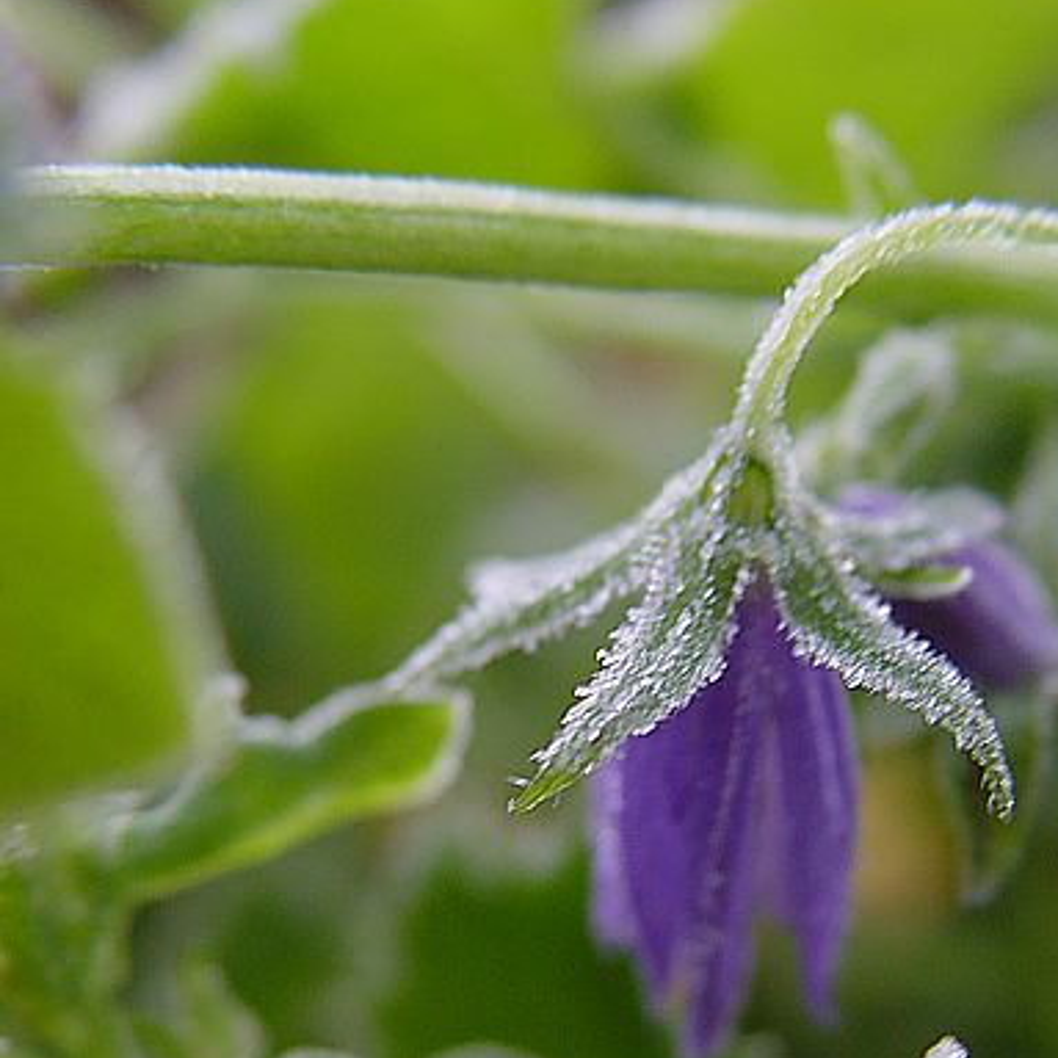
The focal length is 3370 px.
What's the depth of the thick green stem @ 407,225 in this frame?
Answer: approximately 0.128 m
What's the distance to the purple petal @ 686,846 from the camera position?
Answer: approximately 0.137 m
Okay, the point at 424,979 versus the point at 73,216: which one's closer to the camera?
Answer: the point at 73,216
